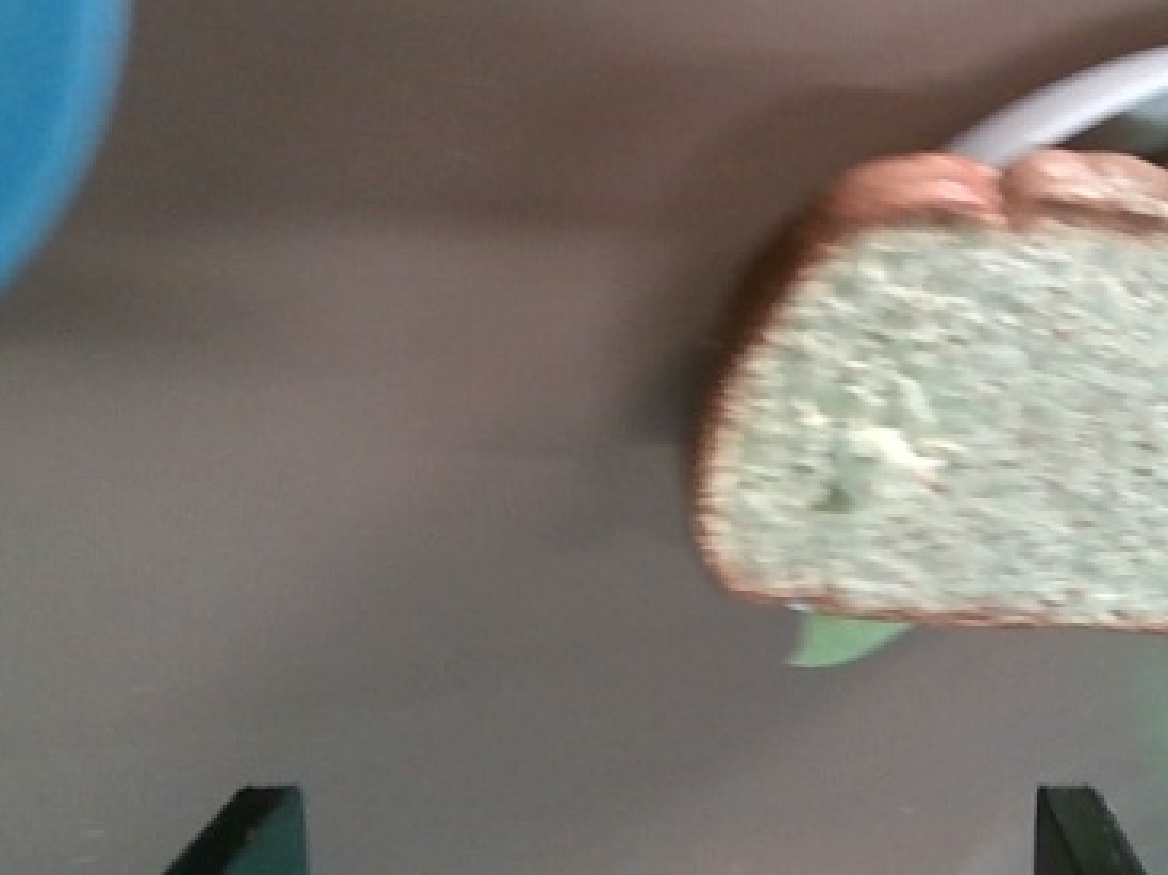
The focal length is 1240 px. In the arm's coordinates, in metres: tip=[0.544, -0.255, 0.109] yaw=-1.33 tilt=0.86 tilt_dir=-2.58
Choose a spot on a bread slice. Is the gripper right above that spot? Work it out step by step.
Bread slice: pixel (1032, 394)
Going straight down, the gripper lands at: (481, 226)
Error right in the picture ~ 0.093 m
Error up in the picture ~ -0.032 m
Picture right, in the arm's axes = (cos(yaw), sin(yaw)) = (cos(-1.33), sin(-1.33)) = (0.238, -0.971)
Picture up, in the arm's axes = (-sin(yaw), cos(yaw)) = (0.971, 0.238)
Move = error right * picture right + error up * picture up = 0.093 * (0.238, -0.971) + (-0.032) * (0.971, 0.238) = (-0.009, -0.098) m
New position = tip + move = (0.544, -0.255) + (-0.009, -0.098) = (0.535, -0.353) m
Distance to move = sqrt((-0.009)**2 + (-0.098)**2) = 0.098 m
Lined up (within 0.02 m)? 0.098 >= 0.02, so no
